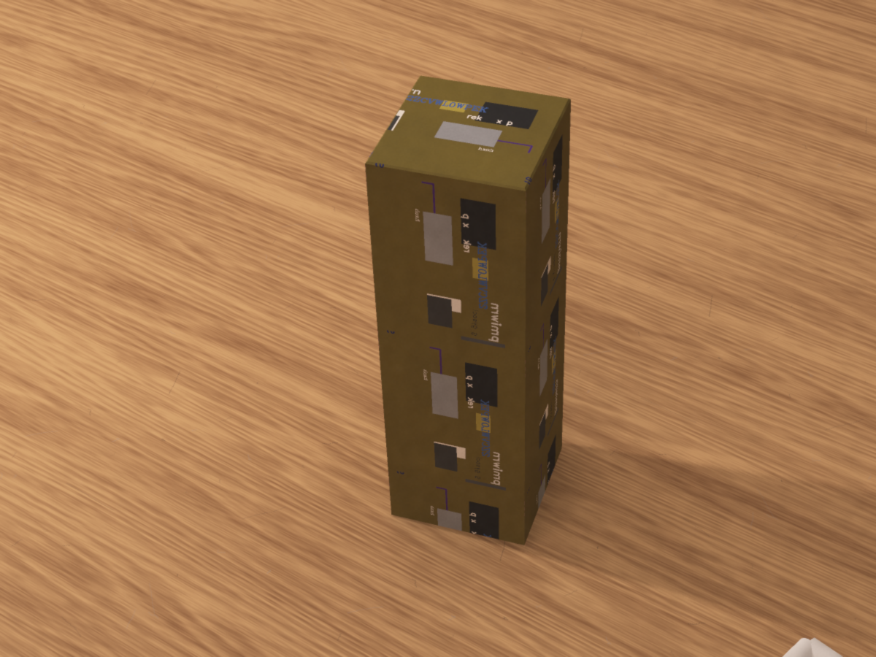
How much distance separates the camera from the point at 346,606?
2.429 ft

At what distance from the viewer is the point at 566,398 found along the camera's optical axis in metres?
0.840

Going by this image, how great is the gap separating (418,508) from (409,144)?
0.657ft

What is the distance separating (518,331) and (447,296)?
0.033 metres

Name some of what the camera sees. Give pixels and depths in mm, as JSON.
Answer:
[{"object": "box", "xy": [471, 301], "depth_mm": 674}]

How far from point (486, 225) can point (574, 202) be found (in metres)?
0.330

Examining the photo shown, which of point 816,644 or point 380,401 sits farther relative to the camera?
point 380,401

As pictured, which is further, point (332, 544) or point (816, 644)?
point (332, 544)

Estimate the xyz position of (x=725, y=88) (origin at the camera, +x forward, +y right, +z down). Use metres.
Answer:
(1.055, 0.188, -0.157)

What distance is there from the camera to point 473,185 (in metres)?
0.634

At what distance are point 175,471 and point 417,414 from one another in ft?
0.493

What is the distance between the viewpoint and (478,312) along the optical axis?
26.63 inches

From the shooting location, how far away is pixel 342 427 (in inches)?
32.63

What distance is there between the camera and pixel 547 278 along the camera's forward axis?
69.9cm

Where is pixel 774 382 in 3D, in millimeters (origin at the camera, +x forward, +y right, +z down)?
(844, 176, 28)

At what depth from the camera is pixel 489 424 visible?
28.27 inches

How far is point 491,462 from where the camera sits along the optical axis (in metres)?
0.734
